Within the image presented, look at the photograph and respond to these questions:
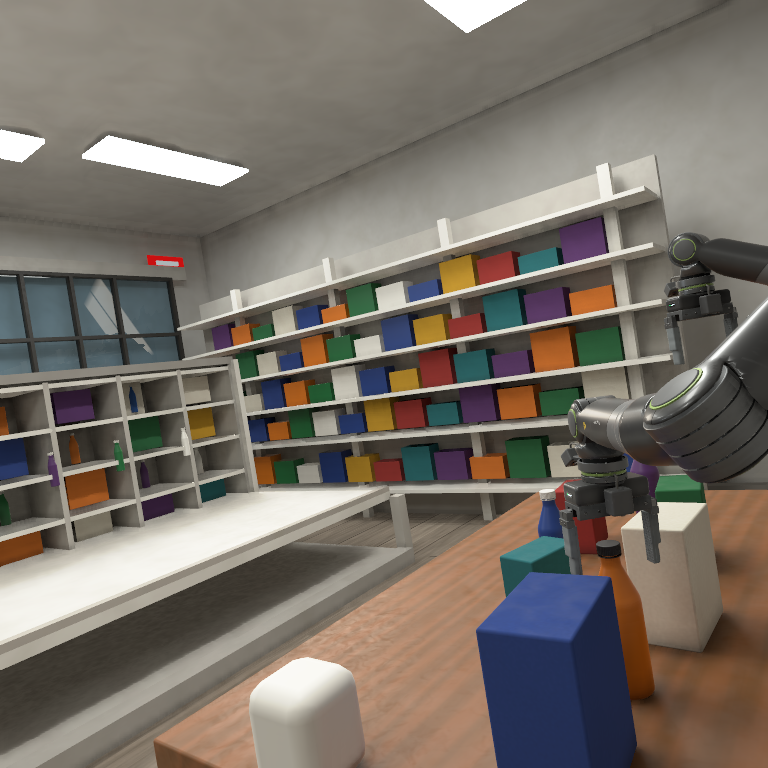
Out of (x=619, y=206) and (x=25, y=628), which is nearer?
(x=25, y=628)

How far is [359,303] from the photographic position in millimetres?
5372

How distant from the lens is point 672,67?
4.521 metres

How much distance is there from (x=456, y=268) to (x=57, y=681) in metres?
3.729

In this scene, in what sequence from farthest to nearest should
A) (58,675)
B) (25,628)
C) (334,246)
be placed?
(334,246) > (58,675) > (25,628)

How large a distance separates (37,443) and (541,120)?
4754mm

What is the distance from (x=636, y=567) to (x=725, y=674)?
0.188 meters

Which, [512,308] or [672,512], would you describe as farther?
[512,308]

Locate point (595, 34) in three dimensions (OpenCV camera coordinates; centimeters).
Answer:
(159.6, -263.7, 444.3)

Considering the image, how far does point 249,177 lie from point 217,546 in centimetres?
425.7

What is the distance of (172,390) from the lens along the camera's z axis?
4702 millimetres

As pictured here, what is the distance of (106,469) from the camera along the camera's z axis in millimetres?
4461

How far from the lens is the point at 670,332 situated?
3.799 ft

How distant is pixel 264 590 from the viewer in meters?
3.734

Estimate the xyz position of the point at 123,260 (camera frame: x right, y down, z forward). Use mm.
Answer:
(-3185, -1510, 7201)

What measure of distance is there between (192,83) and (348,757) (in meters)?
4.566

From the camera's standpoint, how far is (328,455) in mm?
5801

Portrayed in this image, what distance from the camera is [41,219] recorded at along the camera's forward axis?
21.227 ft

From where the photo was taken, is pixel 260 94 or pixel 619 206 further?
pixel 260 94

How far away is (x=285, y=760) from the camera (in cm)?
73.2

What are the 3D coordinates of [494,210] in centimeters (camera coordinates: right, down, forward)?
(88.4, -138.8, 471.0)

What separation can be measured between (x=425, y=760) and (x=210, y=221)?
24.684 feet

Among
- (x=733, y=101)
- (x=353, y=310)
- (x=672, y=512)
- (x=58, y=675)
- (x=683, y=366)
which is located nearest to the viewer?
(x=672, y=512)
